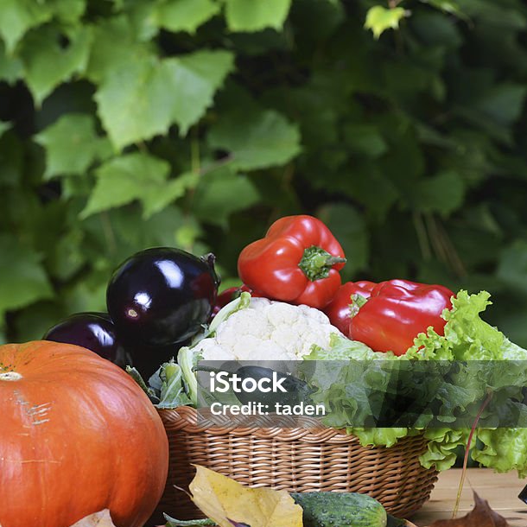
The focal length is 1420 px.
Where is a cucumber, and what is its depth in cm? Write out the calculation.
Pixel: (340, 513)
Edges: (292, 498), (387, 517)
Span in pixels = sqrt((387 - 292)^2 + (517 - 498)^2) = 97 px
Real span: about 7.6 cm
Depth = focal length * real span / span in pixels = 1420 * 7.6 / 97 = 111.3 cm
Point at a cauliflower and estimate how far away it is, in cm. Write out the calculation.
Pixel: (266, 333)
Edges: (192, 348), (337, 329)
Span in pixels = sqrt((337 - 192)^2 + (348 - 329)^2) = 146 px
Real span: about 13.0 cm
Depth = focal length * real span / span in pixels = 1420 * 13.0 / 146 = 126.4 cm
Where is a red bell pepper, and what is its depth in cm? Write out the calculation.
Pixel: (294, 262)
Edges: (237, 264), (346, 260)
Span in pixels = sqrt((346 - 237)^2 + (264 - 260)^2) = 109 px
Real span: about 10.6 cm
Depth = focal length * real span / span in pixels = 1420 * 10.6 / 109 = 138.1 cm
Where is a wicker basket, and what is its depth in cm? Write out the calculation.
Pixel: (288, 459)
Edges: (169, 448), (437, 475)
Span in pixels = sqrt((437 - 169)^2 + (475 - 448)^2) = 269 px
Real span: about 23.0 cm
Depth = focal length * real span / span in pixels = 1420 * 23.0 / 269 = 121.4 cm
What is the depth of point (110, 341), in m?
1.312
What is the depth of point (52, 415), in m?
1.122
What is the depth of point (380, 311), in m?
1.254
